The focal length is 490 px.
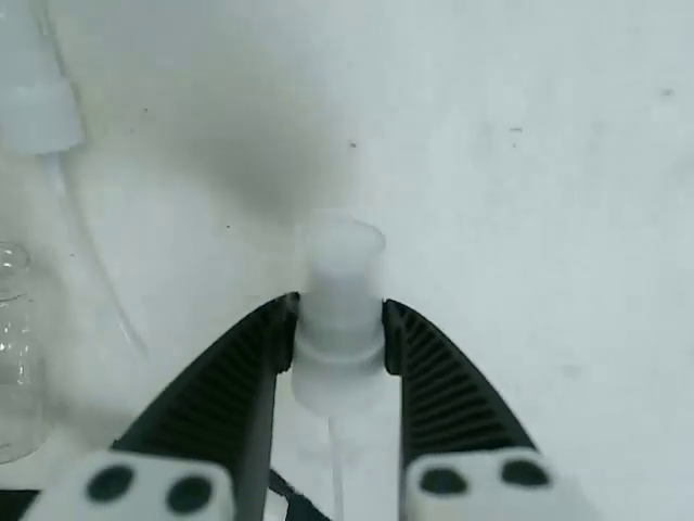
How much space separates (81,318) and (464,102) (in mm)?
169

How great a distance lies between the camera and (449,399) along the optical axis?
9.8 centimetres

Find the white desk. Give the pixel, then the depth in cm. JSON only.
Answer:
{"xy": [542, 130], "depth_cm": 13.3}

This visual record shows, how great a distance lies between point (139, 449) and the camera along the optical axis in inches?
3.23

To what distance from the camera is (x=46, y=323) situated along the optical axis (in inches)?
8.02

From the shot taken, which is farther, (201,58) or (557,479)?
(201,58)

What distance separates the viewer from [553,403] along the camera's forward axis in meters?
0.196

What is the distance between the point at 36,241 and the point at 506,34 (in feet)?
0.561

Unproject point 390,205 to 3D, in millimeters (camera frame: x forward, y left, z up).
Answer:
(152, -11, 17)

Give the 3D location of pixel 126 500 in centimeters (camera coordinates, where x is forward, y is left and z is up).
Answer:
(7.0, 3.3, -3.4)

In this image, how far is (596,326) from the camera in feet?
0.560

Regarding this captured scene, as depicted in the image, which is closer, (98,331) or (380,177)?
(380,177)

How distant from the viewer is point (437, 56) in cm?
12.5

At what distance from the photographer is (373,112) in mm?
135

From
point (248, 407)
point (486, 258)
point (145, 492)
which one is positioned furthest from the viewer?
point (486, 258)

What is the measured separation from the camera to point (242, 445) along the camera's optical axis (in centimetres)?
8.7

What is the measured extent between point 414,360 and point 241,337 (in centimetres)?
4.1

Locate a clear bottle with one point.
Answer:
[13,358]

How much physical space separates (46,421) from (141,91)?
0.190 meters
